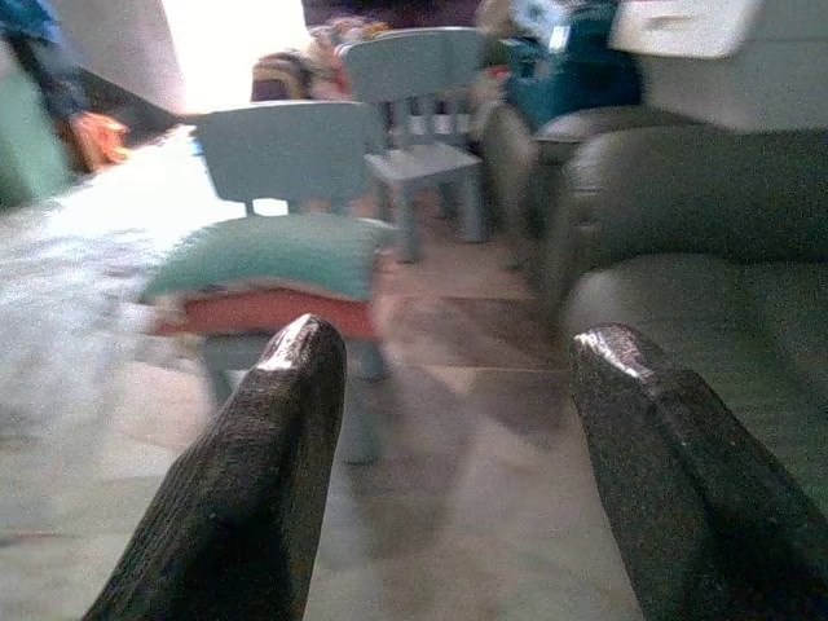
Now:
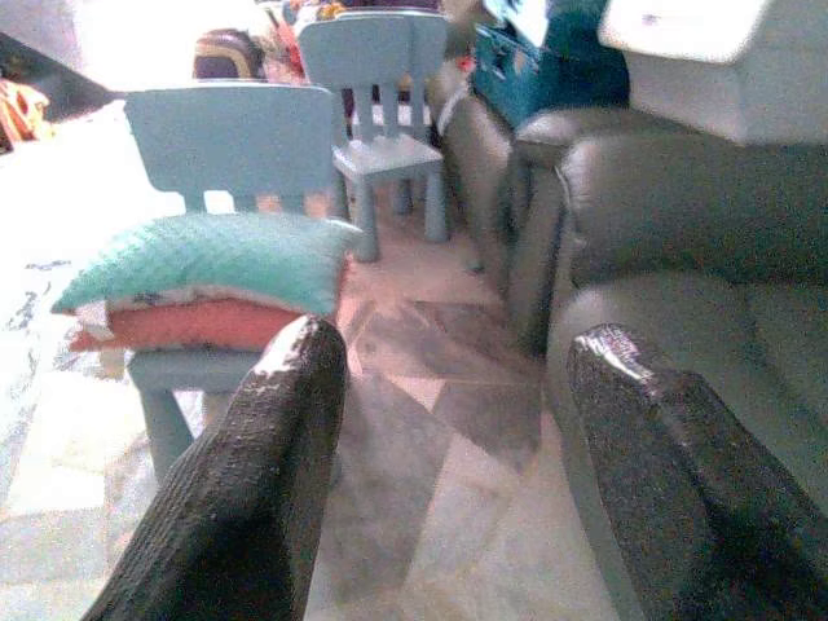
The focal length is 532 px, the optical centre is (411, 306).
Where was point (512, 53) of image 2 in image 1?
[535, 61]
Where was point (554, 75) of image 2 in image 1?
[572, 79]
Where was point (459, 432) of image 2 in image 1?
[489, 415]
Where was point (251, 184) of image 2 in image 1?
[300, 191]
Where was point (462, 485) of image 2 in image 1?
[490, 463]
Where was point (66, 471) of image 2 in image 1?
[144, 445]
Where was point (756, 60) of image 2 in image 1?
[746, 53]
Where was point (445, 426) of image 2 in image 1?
[476, 410]
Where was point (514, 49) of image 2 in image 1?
[536, 57]
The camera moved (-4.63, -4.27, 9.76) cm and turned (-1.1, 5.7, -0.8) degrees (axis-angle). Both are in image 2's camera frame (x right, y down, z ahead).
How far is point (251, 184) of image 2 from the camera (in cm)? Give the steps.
Same point in image 1: (300, 191)
Lens distortion: small
Without the rotation = (300, 191) rotated by (1.1, -5.7, 0.8) degrees = (245, 175)
Parallax in y = 175 - 184 = -9 px, too small to triangulate
Depth ~ 97.7 cm
